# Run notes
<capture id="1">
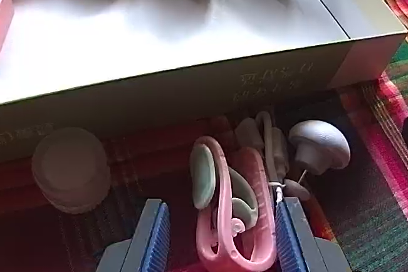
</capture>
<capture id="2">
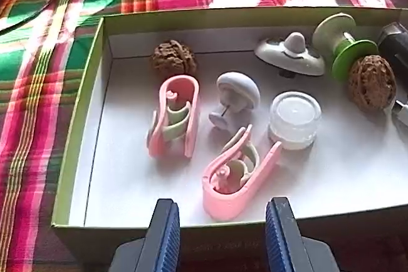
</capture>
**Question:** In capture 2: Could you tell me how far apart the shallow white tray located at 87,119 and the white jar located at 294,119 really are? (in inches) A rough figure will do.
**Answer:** 4 inches

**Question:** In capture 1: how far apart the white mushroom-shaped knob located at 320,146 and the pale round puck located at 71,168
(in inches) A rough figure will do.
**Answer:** 4 inches

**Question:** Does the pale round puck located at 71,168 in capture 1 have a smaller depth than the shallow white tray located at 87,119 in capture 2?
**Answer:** Yes

